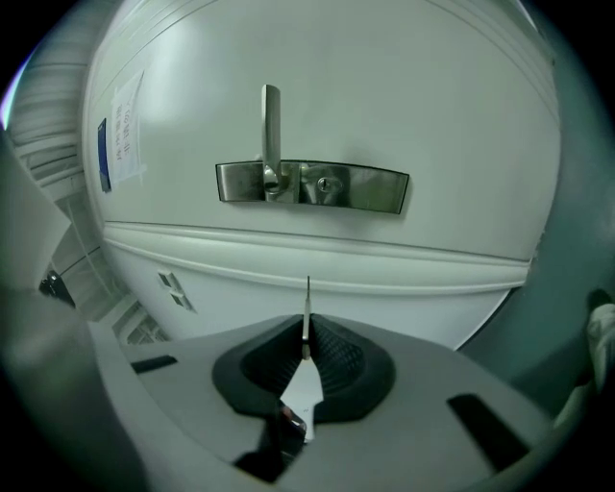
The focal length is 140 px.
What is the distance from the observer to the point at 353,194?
21.4cm

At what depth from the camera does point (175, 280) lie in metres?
0.398

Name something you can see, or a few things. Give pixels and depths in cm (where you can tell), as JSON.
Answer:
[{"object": "plate", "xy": [312, 185], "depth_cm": 21.3}, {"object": "key", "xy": [306, 306]}]

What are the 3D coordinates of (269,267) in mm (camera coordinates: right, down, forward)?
(-80, 49, 290)

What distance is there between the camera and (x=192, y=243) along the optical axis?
0.297 m

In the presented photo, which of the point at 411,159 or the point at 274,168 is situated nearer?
the point at 274,168

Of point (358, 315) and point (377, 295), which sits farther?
point (358, 315)

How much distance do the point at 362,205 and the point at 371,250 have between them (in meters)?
0.094

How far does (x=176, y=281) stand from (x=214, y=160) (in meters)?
0.452

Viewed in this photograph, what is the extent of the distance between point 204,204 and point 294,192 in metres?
0.195

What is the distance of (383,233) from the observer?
246 millimetres

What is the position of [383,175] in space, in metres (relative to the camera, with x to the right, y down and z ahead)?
(0.114, -0.104, 0.194)

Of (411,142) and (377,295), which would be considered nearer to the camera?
(411,142)

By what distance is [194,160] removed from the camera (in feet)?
0.702

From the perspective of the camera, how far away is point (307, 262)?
0.281m

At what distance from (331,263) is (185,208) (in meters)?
0.339

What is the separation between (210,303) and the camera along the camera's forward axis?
1.395 feet

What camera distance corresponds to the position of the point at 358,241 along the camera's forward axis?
10.34 inches
